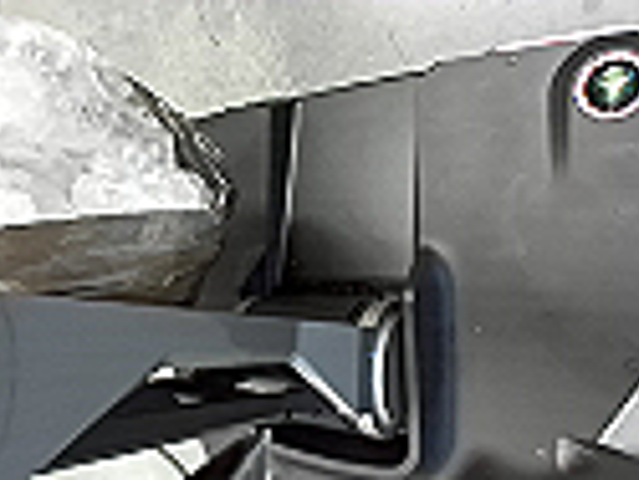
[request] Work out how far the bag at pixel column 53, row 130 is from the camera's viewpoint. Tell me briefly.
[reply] Around 30.9 centimetres.
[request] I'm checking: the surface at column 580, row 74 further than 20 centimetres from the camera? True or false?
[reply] True
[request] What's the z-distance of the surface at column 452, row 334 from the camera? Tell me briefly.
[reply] Maybe 42.3 centimetres.
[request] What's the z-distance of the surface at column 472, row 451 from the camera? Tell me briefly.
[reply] Looks like 41.0 centimetres.
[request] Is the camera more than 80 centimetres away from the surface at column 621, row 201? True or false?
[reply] False
